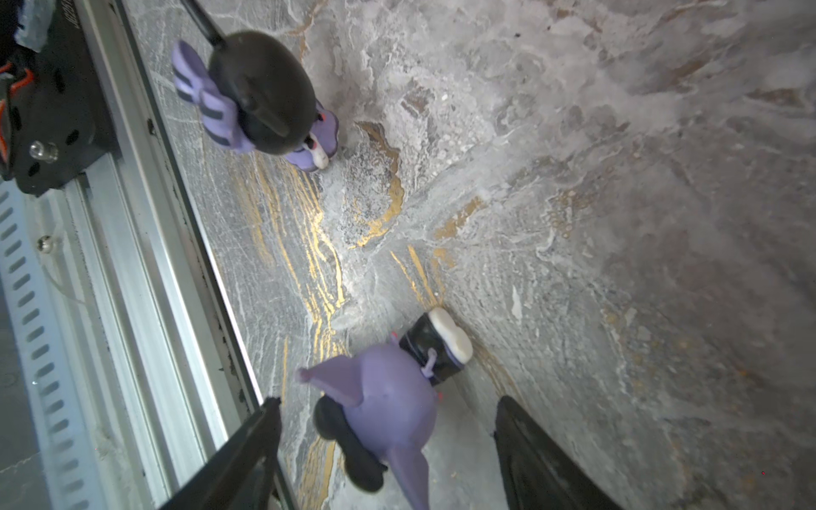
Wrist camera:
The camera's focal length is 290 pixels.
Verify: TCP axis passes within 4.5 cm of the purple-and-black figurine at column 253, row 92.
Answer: no
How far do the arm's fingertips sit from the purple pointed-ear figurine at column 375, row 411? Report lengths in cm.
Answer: around 1.2 cm
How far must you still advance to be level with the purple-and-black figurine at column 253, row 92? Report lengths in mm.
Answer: around 30 mm
